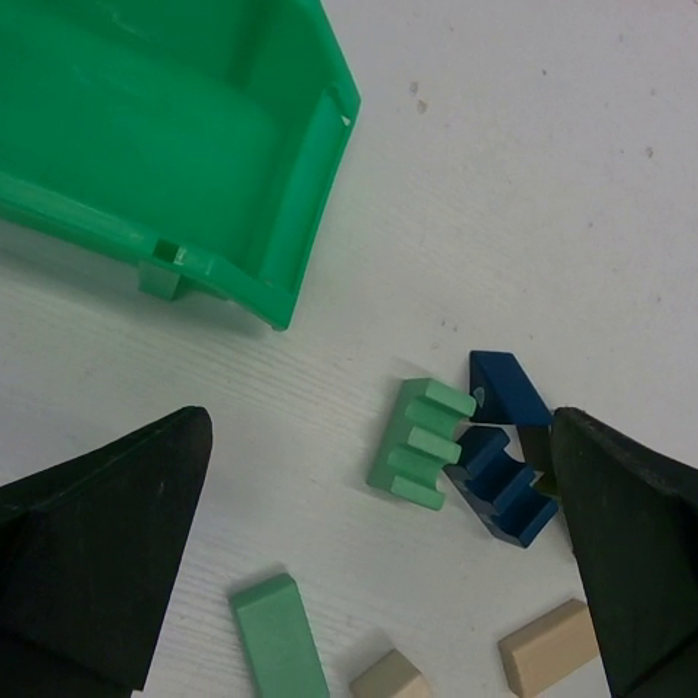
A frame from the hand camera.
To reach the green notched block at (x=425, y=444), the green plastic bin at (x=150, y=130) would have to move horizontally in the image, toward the right.
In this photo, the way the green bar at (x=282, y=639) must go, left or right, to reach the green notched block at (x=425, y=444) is right.
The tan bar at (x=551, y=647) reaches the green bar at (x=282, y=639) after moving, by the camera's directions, 0.139m to the left, 0.038m up and 0.065m back.
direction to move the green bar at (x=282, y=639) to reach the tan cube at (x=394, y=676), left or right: right
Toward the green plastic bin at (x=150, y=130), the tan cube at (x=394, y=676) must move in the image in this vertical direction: up.
